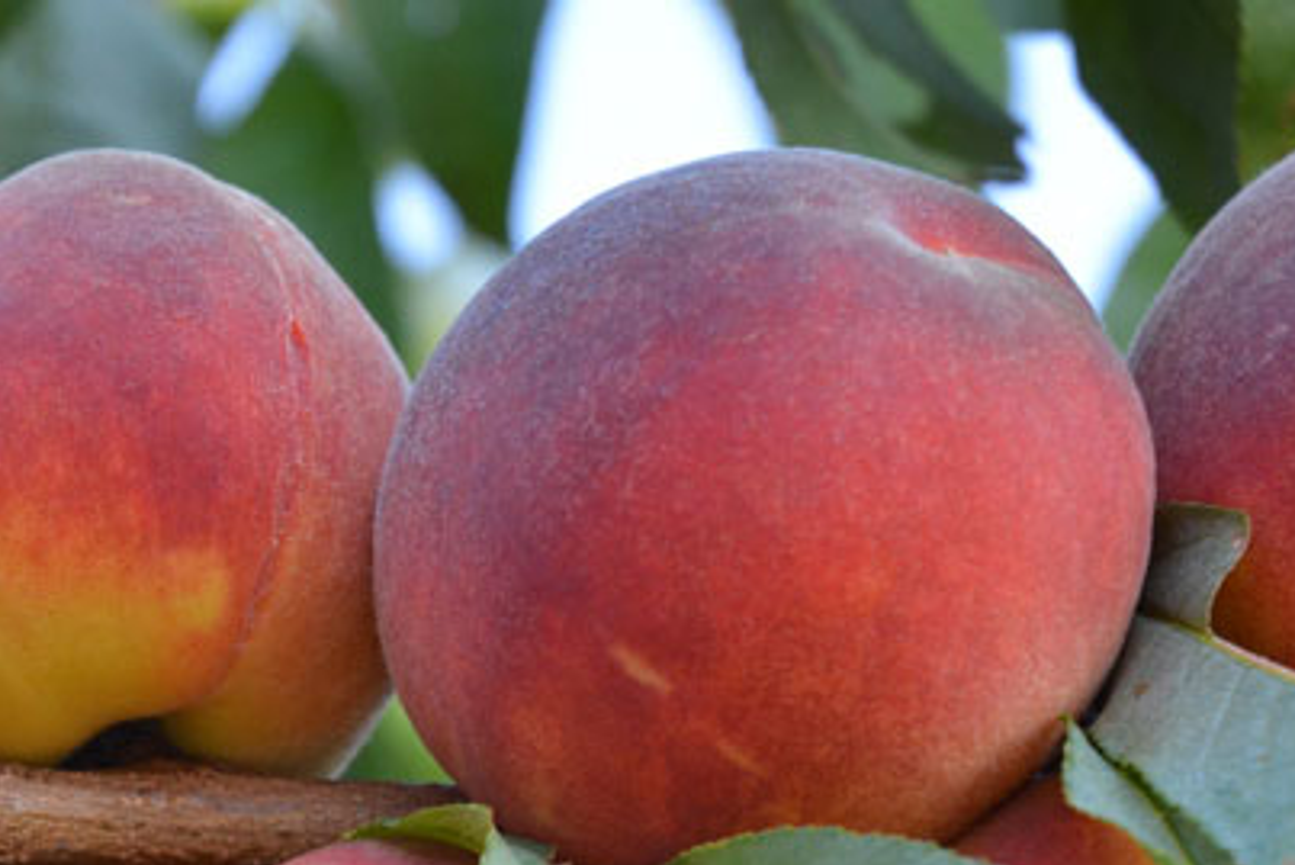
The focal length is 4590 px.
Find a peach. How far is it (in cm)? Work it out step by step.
Pixel: (759, 512)
Edge pixels: (387, 654), (1119, 371)
Size in pixels = sqrt((1119 - 387)^2 + (654 - 371)^2) = 785 px
Physical size ≈ 7.3 cm
Distance from the camera = focal length * physical size / size in pixels = 4590 * 7.3 / 785 = 42.7 cm
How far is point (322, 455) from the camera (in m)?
0.475
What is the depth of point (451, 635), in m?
0.441
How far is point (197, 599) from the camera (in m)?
0.467
